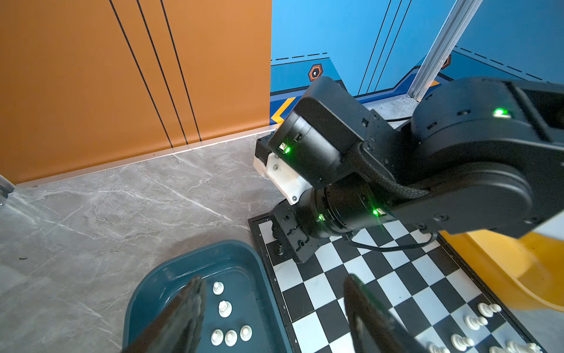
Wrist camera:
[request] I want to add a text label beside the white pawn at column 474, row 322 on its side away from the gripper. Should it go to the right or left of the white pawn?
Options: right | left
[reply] right
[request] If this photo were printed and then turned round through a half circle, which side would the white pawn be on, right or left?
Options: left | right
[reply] left
